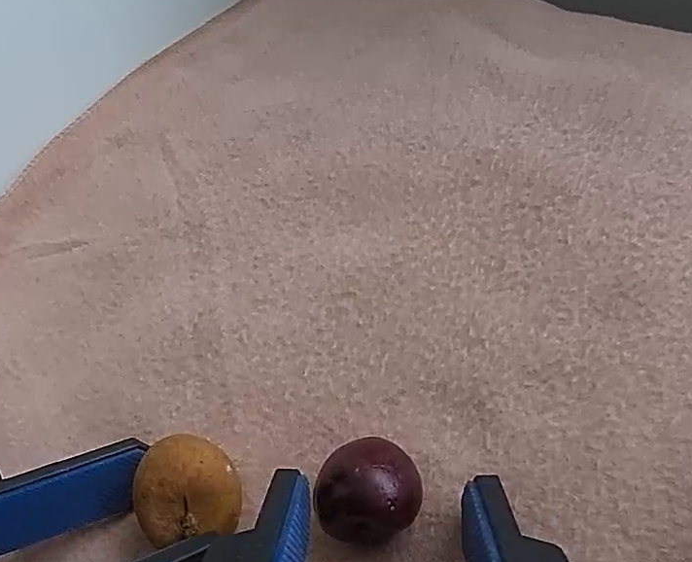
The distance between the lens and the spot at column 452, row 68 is 22.7 centimeters.
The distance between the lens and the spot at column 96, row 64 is 29.5 centimeters.
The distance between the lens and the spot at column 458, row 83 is 21.9 centimeters.
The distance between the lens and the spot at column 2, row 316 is 22.1 centimeters.
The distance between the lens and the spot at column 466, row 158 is 19.1 centimeters.
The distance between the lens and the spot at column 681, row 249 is 14.3 centimeters.
